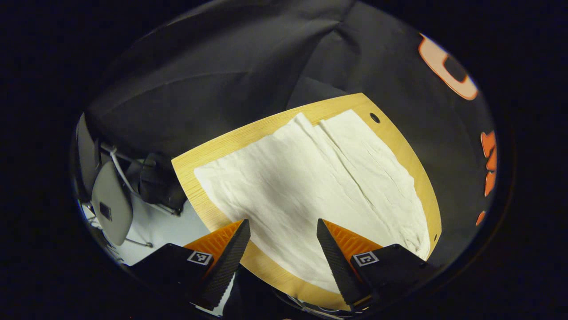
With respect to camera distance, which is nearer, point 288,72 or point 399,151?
point 399,151

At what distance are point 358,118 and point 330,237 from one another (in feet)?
1.26

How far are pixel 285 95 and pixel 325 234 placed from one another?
2.420 ft

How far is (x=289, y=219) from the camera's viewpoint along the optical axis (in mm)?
210

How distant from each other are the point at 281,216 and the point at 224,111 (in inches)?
24.81

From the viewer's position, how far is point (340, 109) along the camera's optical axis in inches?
14.57

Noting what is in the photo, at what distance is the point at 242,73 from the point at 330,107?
0.38 m

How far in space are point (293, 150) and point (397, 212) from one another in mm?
319

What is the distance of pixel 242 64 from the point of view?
0.39 meters

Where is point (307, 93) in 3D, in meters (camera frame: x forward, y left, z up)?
(0.614, -0.121, 0.387)

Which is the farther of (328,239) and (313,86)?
(313,86)

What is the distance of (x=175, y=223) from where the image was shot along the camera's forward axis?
2.310 ft

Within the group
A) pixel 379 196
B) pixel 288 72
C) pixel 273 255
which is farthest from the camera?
pixel 288 72

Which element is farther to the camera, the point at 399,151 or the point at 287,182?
the point at 399,151

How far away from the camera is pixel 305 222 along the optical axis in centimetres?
21.2

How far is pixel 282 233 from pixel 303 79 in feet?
2.18

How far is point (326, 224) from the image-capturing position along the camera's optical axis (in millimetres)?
124

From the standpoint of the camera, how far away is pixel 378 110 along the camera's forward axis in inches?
17.93

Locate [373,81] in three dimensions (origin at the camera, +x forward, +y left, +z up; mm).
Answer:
(458, -424, 430)

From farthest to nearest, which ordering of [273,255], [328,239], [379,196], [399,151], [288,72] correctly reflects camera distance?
1. [288,72]
2. [399,151]
3. [379,196]
4. [273,255]
5. [328,239]

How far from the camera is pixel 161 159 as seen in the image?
0.59m

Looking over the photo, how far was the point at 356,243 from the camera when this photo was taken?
3.30 inches

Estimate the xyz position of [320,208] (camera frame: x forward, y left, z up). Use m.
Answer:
(0.230, -0.065, -0.091)
